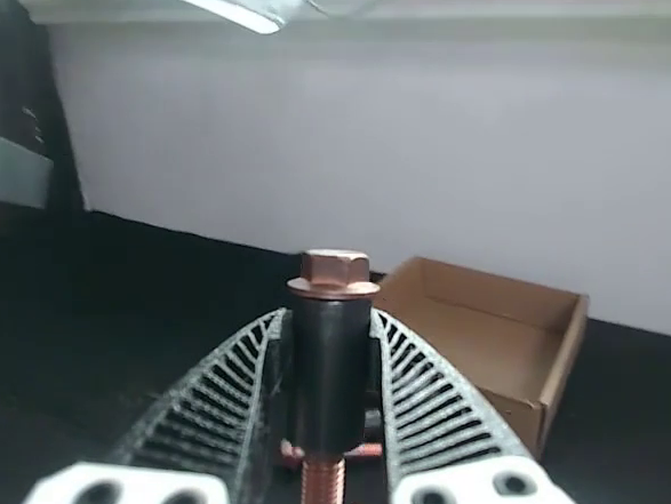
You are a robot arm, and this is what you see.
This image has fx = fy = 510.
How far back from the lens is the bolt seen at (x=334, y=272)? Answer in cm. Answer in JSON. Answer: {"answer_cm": 13.1}
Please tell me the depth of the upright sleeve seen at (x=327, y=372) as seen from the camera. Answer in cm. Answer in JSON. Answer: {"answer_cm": 12.6}
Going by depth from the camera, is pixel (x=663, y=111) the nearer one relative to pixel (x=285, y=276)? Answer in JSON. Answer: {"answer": true}
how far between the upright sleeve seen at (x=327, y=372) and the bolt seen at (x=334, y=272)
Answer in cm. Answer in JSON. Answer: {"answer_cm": 2.5}
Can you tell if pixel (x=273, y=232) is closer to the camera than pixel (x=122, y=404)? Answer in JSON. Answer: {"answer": false}
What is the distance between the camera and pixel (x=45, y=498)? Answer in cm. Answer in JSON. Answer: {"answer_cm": 7.2}
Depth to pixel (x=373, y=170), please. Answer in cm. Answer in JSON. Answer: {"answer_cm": 50.9}
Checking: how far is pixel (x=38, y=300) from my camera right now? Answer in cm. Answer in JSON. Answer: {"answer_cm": 50.0}
